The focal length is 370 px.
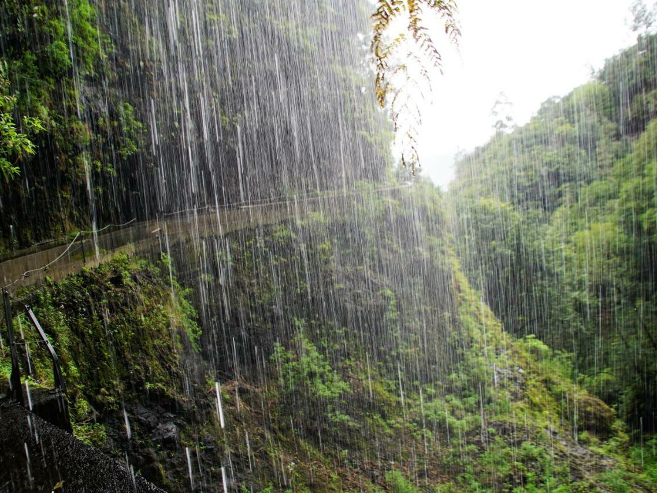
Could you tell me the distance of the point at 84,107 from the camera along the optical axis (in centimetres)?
716

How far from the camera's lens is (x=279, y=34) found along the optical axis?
517 inches

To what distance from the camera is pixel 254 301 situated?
8.88 meters

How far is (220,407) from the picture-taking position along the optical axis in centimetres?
654

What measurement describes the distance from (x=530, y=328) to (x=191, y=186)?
16.9 meters

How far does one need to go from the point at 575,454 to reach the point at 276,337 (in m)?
8.50

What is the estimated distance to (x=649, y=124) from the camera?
52.0 feet

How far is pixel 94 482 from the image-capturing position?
4.40ft

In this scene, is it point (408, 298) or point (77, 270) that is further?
point (408, 298)

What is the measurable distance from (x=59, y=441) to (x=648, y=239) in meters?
17.6

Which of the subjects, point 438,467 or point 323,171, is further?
point 323,171

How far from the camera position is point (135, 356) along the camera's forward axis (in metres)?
5.44

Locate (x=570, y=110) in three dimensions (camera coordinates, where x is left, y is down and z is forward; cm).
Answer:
(-1703, -959, 2544)

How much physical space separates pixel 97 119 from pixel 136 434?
6192 millimetres

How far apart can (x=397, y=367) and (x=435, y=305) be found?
4325 millimetres

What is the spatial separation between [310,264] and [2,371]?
27.1 feet

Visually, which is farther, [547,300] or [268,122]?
[547,300]

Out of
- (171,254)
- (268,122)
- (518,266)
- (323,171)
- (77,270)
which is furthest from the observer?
(518,266)

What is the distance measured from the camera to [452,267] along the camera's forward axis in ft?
60.6

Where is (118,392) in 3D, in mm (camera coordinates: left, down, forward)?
(2771, 1928, 4877)

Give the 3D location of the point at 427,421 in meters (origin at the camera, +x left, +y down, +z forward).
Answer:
(-2.61, 4.60, 9.61)

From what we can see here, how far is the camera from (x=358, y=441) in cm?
804

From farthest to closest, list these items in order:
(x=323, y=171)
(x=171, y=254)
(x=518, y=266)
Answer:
(x=518, y=266)
(x=323, y=171)
(x=171, y=254)
